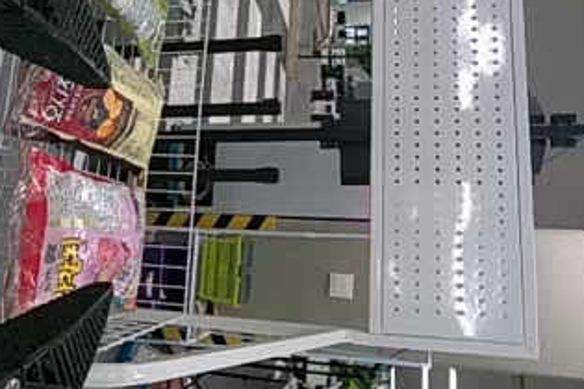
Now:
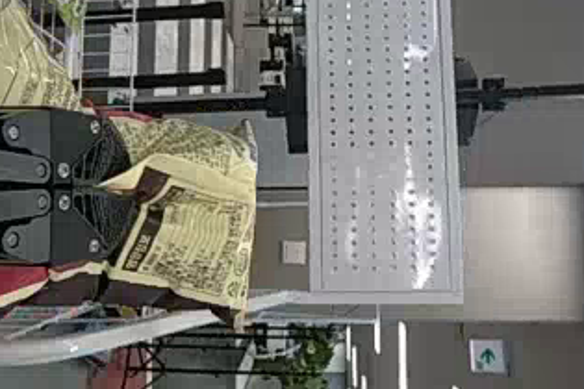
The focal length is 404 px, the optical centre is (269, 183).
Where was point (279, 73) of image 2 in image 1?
[329, 102]
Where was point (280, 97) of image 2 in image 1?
[333, 127]
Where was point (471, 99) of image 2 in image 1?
[539, 135]
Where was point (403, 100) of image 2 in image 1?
[472, 138]
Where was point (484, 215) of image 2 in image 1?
[551, 259]
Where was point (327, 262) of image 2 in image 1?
[387, 302]
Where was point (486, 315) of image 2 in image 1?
[553, 370]
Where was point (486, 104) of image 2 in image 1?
[555, 140]
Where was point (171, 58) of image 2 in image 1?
[226, 88]
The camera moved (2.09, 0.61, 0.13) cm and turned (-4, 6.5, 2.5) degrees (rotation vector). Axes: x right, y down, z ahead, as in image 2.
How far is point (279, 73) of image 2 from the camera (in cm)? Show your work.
Same point in image 1: (329, 102)
Lens distortion: small
With the camera's turn undone = (329, 102) rotated by (4, -6.5, -2.5) degrees = (279, 72)
Disparity in y = 72 − 73 = -1 px, too small to triangulate
Depth by eye ≈ 959.5 cm
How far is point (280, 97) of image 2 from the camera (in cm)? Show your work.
Same point in image 1: (333, 127)
Lens distortion: small
With the camera's turn undone = (333, 127) rotated by (4, -6.5, -2.5) degrees = (284, 97)
Disparity in x = 284 − 280 = 4 px, too small to triangulate
Depth by eye ≈ 147.5 cm
